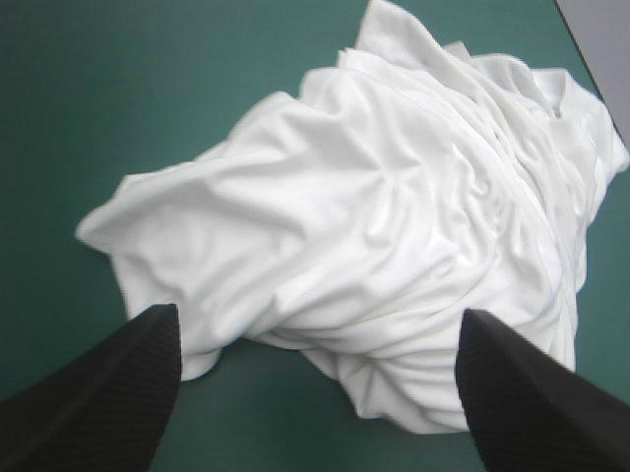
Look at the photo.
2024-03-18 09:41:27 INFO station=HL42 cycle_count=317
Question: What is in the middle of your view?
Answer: A piece of white cloth

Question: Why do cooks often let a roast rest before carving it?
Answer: Resting helps the meat hold on to its juices, so less runs out when it is cut.

Question: distance camera pixel (25,281)
[inches] Roughly is fine.
Answer: ~11 inches

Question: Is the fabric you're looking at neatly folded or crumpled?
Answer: Crumpled

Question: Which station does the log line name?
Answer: HL42

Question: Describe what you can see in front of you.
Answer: A piece of white fabric lies in a rumpled heap on a dark green surface. Two dark gripper fingers reach in from the bottom left and bottom right corners. A strip of plain grey shows at the top right, beyond the green surface.

